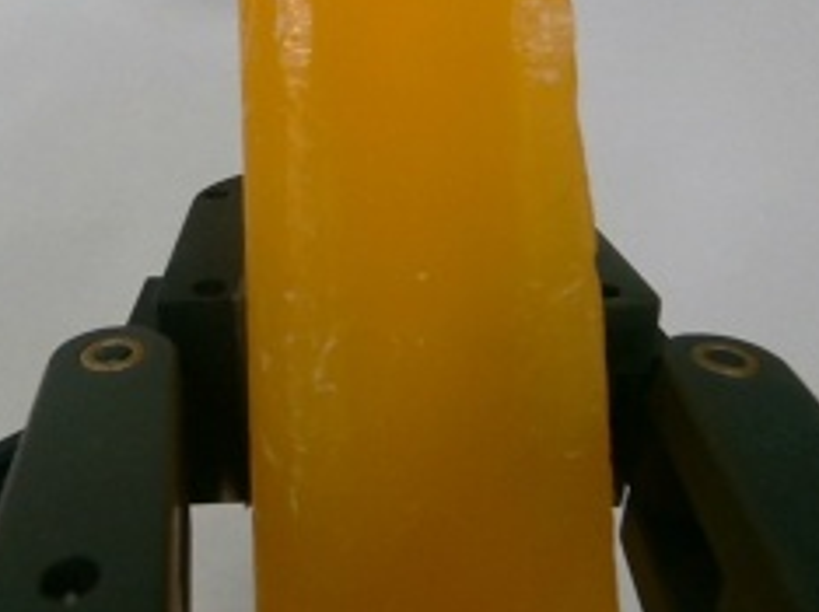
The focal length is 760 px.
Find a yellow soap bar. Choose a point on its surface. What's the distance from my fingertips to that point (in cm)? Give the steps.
Where the fingertips would meet: pixel (359, 226), depth ≈ 10.8 cm
Yellow soap bar: pixel (425, 312), depth ≈ 7.2 cm
Forward = object depth − fingertip depth = 7.2 − 10.8 = -3.6 cm
Right of the fingertips ≈ 0.5 cm
Down from the fingertips ≈ 1.0 cm
Total distance = √(forward² + right² + down²) = √((-3.6)² + 0.5² + 1.0²) = 3.8 cm
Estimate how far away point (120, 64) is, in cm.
23.6
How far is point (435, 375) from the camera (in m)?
0.072
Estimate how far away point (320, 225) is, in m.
0.074
